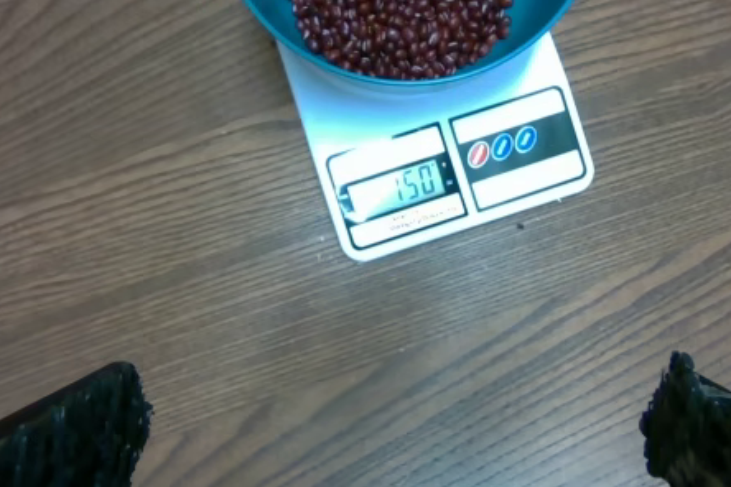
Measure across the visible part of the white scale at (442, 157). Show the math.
True size ≈ 15.1 cm
Edge pixels: (313, 156), (565, 79)
Size in the image = √((565 − 313)² + (156 − 79)²) = 264 px
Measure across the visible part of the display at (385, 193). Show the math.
True size ≈ 5.2 cm
Edge pixels: (353, 204), (441, 176)
Size in the image = √((441 − 353)² + (204 − 176)²) = 92 px
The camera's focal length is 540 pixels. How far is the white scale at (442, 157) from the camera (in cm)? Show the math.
Distance = focal length × true size / size in the image = 540 × 15.1 / 264 = 30.9 cm
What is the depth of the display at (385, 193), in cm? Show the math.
Distance = focal length × true size / size in the image = 540 × 5.2 / 92 = 30.5 cm
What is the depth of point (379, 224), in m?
0.30
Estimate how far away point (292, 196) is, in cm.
31.9
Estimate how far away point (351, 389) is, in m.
0.31
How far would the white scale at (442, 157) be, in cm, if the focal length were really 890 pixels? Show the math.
Distance = focal length × true size / size in the image = 890 × 15.1 / 264 = 50.9 cm
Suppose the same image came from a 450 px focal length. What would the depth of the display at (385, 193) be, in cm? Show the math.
Distance = focal length × true size / size in the image = 450 × 5.2 / 92 = 25.4 cm
